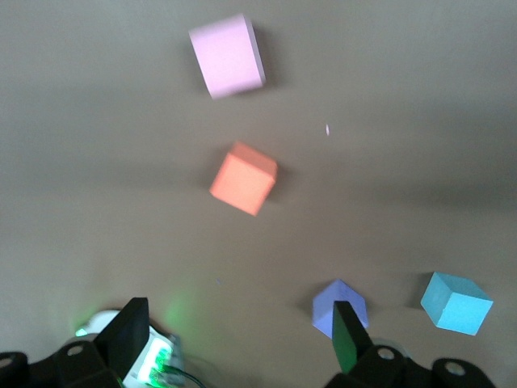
Prompt: Would it be wrong to deny that the pink block at (x=224, y=44) is to the right of the light blue block at (x=456, y=305), from the camera's perspective?
1) yes
2) no
Response: 2

Prompt: After rotating the image 180 degrees, does the light blue block at (x=456, y=305) appear to the left of the purple block at (x=338, y=291)?
1) yes
2) no
Response: 1

Prompt: Using pixel coordinates with the origin at the top-left corner, does the pink block at (x=224, y=44) have a larger x value than the purple block at (x=338, y=291)?
1) no
2) yes
Response: 1

